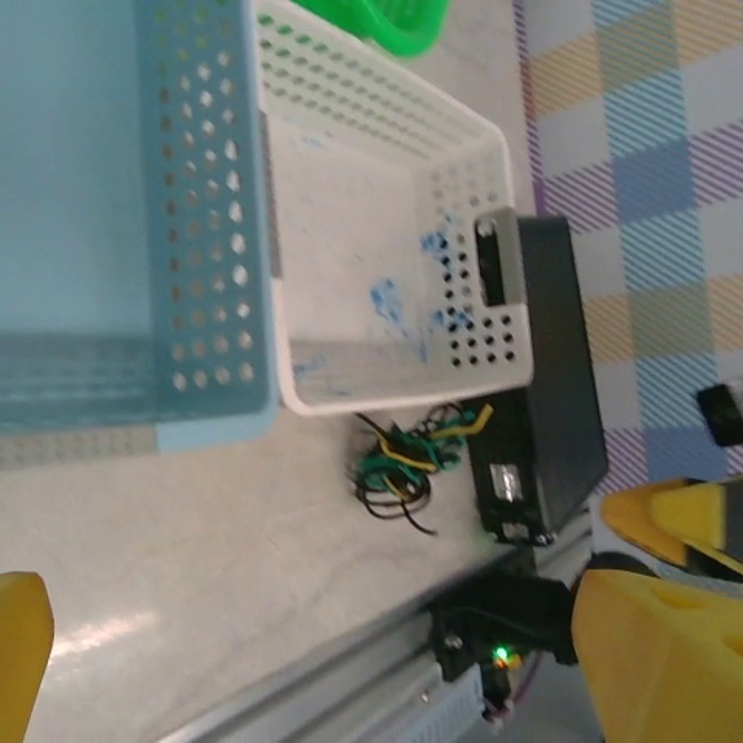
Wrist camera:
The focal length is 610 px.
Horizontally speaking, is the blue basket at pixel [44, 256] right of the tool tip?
no
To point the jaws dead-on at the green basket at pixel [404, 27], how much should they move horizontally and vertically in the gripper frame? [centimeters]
6.4cm right and 10.3cm up
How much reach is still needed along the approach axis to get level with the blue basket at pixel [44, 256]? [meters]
0.207m
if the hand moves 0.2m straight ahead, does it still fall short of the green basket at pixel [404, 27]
yes
